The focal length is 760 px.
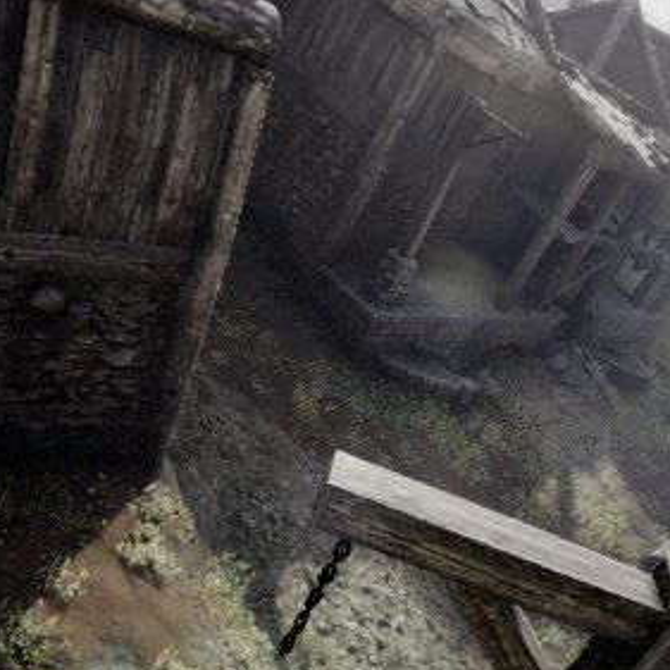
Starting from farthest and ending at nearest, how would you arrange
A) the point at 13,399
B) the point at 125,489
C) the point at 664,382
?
the point at 664,382, the point at 125,489, the point at 13,399

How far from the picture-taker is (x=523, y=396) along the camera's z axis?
1992 centimetres

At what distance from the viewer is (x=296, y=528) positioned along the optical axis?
40.4 ft

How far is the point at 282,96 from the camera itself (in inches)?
738

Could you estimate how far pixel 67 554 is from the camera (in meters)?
7.67

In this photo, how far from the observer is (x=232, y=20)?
7041 mm

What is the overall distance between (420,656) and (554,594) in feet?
33.1

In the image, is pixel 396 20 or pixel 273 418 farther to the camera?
pixel 396 20

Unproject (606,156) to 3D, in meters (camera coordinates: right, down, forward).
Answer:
(6.87, -4.46, 18.83)

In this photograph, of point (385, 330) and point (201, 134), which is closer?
point (201, 134)

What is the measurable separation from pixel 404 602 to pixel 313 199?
31.3ft

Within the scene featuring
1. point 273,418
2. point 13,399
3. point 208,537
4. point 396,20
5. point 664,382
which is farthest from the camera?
point 664,382

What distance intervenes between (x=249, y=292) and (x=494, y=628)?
47.3 ft

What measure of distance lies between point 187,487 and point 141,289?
357 cm

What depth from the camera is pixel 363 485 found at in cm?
241

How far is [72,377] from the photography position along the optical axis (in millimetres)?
8399

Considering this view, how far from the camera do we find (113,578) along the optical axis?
7729 mm

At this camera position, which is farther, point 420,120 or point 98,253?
point 420,120

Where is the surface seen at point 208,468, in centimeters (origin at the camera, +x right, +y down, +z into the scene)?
(-185, 203, 1162)

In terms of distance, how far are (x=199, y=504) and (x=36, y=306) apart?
431 cm

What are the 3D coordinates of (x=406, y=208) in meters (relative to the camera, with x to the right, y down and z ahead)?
(1.84, -3.08, 18.94)

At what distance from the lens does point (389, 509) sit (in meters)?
2.37

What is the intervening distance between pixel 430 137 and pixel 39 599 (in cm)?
1386
